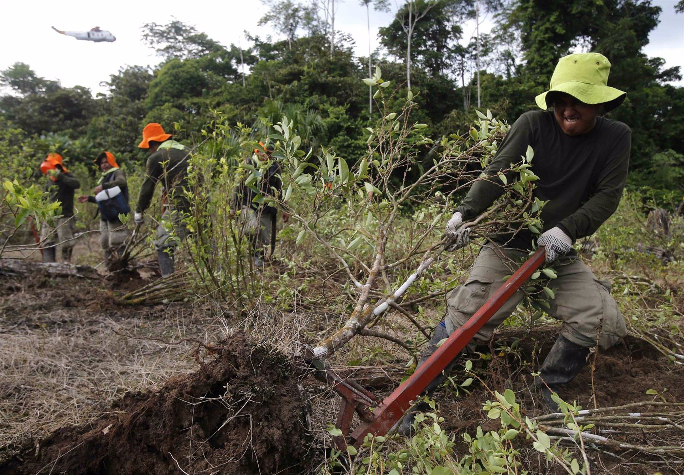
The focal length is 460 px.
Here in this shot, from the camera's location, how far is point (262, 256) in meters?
4.42

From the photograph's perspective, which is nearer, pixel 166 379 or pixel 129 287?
pixel 166 379

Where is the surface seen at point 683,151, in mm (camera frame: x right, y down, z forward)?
(17246, -4323, 23203)

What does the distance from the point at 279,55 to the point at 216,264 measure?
30.3 metres

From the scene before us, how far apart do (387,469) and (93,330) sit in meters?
3.31

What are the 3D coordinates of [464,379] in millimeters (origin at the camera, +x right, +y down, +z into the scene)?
(735, 851, 2756)

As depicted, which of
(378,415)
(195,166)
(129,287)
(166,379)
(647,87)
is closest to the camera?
(378,415)

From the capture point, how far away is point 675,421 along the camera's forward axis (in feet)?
7.25

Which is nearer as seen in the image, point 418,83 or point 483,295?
point 483,295

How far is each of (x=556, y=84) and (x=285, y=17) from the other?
3697 cm

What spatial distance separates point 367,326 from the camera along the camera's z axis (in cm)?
263

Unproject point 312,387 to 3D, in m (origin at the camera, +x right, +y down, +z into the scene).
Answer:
(-0.13, 0.66, 2.01)

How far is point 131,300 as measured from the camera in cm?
477

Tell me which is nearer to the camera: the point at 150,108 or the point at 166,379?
the point at 166,379

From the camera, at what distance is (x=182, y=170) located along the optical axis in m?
4.76

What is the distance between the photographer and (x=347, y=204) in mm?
3398

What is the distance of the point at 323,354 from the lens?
1827 mm

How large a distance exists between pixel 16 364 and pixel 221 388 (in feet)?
7.32

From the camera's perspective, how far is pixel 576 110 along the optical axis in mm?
2359

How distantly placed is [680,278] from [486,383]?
3537 millimetres

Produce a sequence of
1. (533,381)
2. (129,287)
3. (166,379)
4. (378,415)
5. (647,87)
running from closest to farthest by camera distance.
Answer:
(378,415) → (166,379) → (533,381) → (129,287) → (647,87)

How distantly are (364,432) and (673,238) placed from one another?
232 inches

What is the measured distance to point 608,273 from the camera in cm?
462
